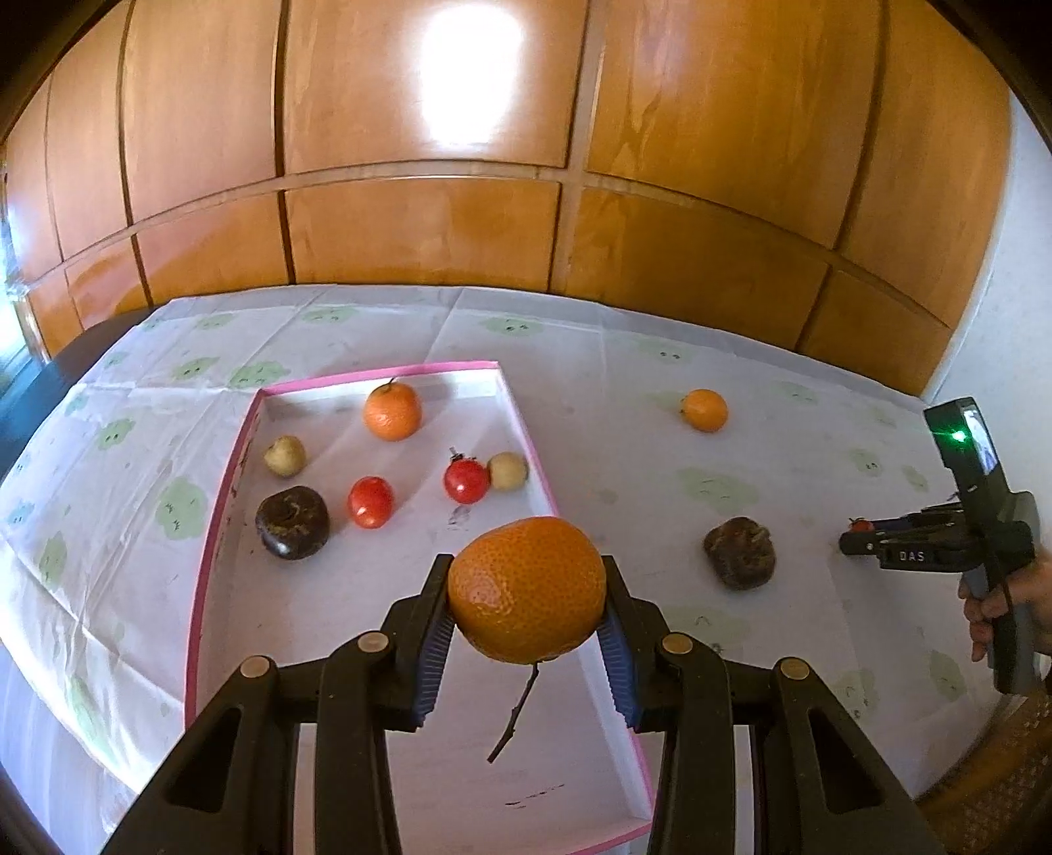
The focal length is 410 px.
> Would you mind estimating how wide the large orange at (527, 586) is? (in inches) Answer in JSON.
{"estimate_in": 1.6}
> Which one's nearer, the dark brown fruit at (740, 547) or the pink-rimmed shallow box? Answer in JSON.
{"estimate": "pink-rimmed shallow box"}
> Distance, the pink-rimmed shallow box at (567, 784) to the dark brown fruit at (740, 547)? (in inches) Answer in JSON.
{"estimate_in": 6.3}
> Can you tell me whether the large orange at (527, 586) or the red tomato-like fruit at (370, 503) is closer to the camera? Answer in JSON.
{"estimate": "large orange"}
